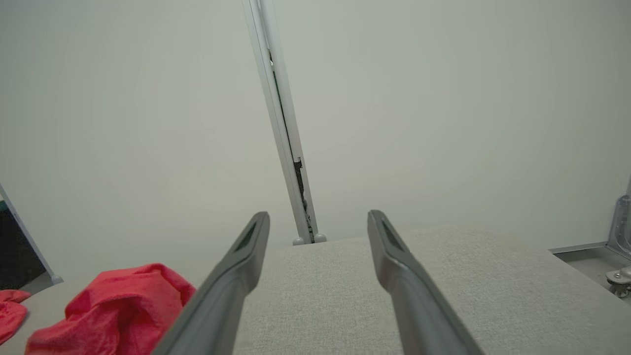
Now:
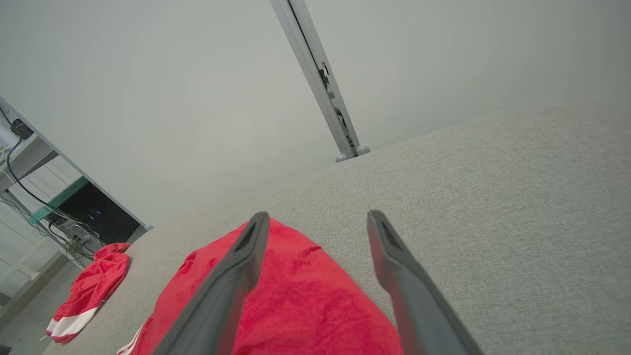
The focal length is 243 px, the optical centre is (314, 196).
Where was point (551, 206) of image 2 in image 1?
[479, 313]
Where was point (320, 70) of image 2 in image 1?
[295, 162]
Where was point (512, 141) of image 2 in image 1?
[447, 253]
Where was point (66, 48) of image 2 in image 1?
[56, 79]
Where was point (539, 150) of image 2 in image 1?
[468, 264]
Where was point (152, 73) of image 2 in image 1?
[135, 125]
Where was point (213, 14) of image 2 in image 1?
[214, 96]
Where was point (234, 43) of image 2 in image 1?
[225, 122]
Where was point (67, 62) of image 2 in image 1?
[50, 91]
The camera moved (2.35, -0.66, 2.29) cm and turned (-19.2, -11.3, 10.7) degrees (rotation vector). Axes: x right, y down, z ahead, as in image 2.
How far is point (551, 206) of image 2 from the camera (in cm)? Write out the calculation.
Same point in image 1: (479, 313)
Lens distortion: too large to triangulate
Depth by eye: about 22.3 cm
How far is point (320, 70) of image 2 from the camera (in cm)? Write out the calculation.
Same point in image 1: (295, 162)
Lens distortion: small
Without the rotation = (295, 162) rotated by (19.2, 11.3, -10.7) degrees = (329, 72)
Parallax in x = 329 - 320 = 9 px, too small to triangulate
Depth by eye: about 64.4 cm
